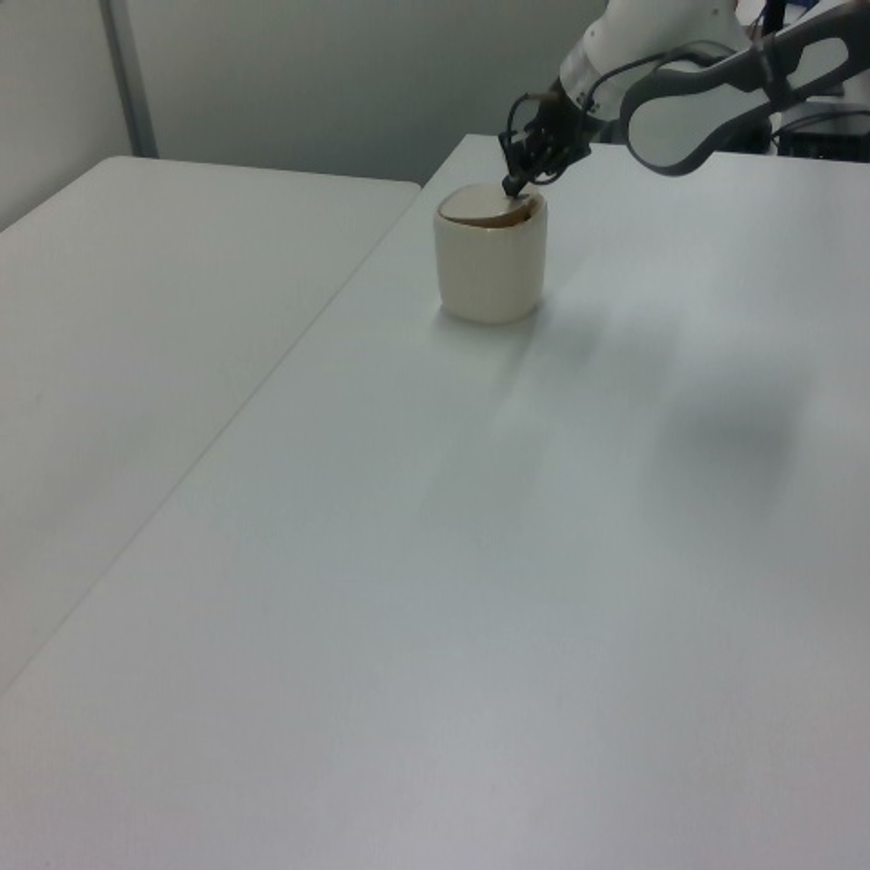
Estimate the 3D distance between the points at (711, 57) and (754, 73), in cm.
9.6
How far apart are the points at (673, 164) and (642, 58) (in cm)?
12.7
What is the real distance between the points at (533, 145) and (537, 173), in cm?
6.3
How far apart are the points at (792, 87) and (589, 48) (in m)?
0.24
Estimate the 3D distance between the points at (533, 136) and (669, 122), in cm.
23.4
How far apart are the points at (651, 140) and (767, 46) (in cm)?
13.1
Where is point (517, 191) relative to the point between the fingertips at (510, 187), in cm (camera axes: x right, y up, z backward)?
0.8, -0.6, 0.8
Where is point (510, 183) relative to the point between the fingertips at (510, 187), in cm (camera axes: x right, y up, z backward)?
-0.2, -0.1, 2.3
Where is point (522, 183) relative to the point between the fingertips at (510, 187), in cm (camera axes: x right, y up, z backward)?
1.3, 0.0, 2.1
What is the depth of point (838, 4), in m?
0.93
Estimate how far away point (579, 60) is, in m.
1.15
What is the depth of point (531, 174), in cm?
131.2
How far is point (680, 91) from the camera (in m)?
1.02
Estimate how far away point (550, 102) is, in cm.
120.6
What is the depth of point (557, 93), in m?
1.20
